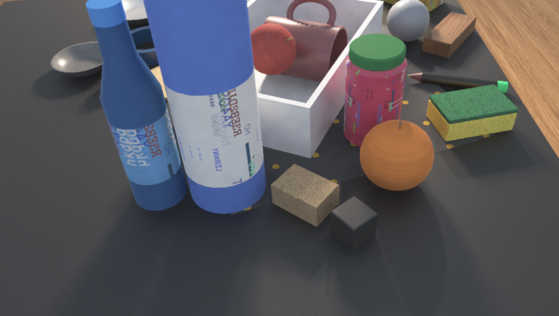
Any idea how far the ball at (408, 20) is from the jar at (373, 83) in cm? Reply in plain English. Close to 27.5 centimeters.
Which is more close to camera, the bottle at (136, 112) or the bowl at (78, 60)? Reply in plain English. The bottle, by the look of it.
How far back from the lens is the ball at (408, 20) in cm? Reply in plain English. It's 76.5 centimeters away.
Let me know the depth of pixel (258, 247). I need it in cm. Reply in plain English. Roughly 50.7 centimeters from the viewpoint.
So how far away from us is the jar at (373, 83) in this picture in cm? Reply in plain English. It's roughly 54.4 centimeters from the lens.
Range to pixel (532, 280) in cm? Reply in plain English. About 45.9 centimeters.
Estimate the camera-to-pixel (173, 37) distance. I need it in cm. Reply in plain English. It's 40.9 centimeters away.
